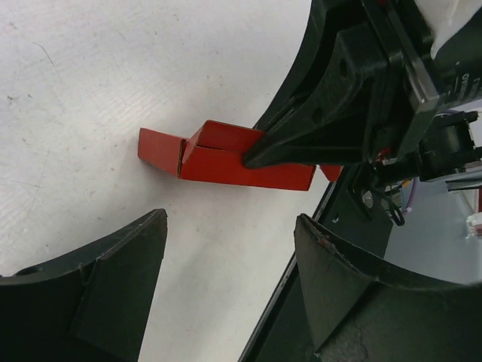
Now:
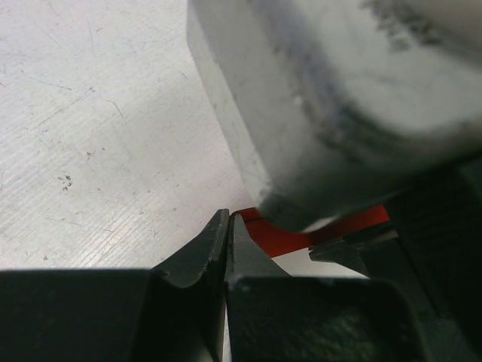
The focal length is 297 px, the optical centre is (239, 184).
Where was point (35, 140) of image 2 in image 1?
out of view
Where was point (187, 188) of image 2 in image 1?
[125, 149]
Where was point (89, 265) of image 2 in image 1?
[13, 223]
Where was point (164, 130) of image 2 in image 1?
[101, 87]
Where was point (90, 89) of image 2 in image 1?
[11, 24]
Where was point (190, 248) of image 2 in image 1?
on the gripper
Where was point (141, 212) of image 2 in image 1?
[75, 169]
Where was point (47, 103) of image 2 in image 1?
out of view
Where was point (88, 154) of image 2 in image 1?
[9, 98]
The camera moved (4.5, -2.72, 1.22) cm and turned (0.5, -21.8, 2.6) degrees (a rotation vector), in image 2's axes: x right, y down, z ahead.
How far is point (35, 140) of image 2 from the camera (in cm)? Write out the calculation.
In image 1: out of view, so can't triangulate
Depth ≈ 22.2 cm
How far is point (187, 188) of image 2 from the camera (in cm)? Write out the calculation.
In image 1: (125, 149)
Lens distortion: small
Without the rotation = (125, 149) rotated by (-0.5, 21.8, -2.6) degrees = (242, 156)
Parallax in x = 242 - 187 = 55 px
Pixels from centre = 242 - 239 = 3 px
Depth = (focal length · move right - pixels from centre · move ahead) / parallax = (297 · 4.5 - 3 · 1.22) / 55 = (1336.5 - 3.66) / 55 = 1332.84 / 55 = 24.2 cm
